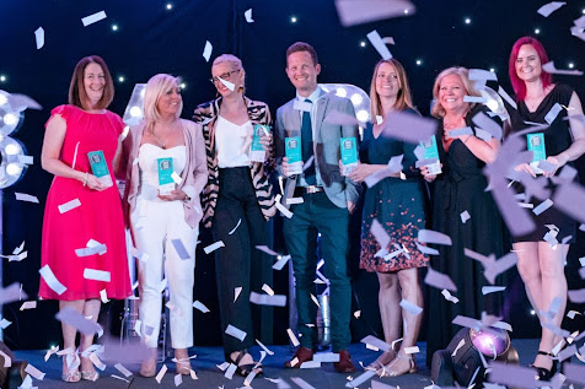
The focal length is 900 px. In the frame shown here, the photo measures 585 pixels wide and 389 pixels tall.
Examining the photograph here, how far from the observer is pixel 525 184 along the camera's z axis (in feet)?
14.2

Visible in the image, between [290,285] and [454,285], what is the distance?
1.27 meters

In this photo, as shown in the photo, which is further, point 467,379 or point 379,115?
point 379,115

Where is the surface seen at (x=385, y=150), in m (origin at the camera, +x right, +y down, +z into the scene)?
(0.48, -0.23, 4.61)

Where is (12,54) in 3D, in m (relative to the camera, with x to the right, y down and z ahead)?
(-1.78, -0.89, 5.76)

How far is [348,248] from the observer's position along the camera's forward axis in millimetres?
4760

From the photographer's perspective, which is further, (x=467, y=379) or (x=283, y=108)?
(x=283, y=108)

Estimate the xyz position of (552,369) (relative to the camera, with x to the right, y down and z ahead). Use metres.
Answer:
(1.21, 0.82, 4.18)

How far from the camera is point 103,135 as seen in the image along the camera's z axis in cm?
464

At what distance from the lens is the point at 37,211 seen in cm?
574

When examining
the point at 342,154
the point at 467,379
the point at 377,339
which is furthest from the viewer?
the point at 377,339

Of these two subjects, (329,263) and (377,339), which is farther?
(377,339)

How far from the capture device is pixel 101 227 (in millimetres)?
4605

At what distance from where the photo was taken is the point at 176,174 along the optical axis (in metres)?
4.56

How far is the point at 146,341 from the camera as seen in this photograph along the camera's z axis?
4.61m

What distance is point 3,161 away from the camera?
5384 mm

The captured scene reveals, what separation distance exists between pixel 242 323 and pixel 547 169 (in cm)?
173

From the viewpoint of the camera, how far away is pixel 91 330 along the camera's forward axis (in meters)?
4.65

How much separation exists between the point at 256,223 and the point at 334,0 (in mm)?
1888

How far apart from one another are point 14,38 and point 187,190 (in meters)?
1.98

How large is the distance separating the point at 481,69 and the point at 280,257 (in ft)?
5.93

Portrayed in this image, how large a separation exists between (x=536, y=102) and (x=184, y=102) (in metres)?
2.39

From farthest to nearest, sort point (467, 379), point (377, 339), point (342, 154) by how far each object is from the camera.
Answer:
1. point (377, 339)
2. point (342, 154)
3. point (467, 379)
